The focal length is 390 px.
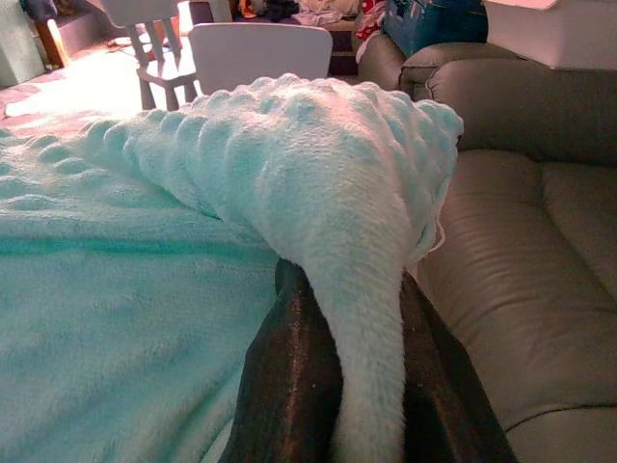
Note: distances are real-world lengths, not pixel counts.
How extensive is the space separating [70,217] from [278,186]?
6.9 centimetres

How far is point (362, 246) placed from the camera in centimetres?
6.2

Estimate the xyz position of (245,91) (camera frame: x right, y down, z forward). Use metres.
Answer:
(-0.021, -0.043, 0.124)

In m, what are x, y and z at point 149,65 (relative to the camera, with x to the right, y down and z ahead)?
(-0.690, -0.696, 1.663)

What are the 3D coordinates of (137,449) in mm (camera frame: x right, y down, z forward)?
(-36, 45, 80)

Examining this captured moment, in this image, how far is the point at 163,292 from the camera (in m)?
0.103

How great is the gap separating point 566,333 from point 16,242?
0.617m

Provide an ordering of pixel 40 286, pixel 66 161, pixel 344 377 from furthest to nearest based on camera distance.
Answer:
pixel 66 161 > pixel 40 286 > pixel 344 377

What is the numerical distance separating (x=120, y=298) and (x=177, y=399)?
0.031 metres

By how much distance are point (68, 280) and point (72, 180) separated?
0.129ft

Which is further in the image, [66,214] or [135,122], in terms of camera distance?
[135,122]

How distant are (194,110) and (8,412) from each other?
0.094m

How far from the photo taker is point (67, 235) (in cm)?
10.6

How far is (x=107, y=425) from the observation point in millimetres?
83

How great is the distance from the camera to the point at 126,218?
109 millimetres

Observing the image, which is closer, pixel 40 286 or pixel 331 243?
pixel 331 243

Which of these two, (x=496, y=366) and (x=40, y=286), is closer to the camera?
(x=40, y=286)

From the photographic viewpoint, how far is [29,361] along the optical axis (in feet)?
0.298

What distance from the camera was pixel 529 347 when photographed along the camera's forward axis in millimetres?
524

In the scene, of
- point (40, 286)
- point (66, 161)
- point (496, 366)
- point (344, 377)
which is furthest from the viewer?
point (496, 366)

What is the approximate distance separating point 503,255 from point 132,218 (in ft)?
2.101

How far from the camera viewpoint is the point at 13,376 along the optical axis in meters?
0.089

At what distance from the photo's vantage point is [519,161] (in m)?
0.830
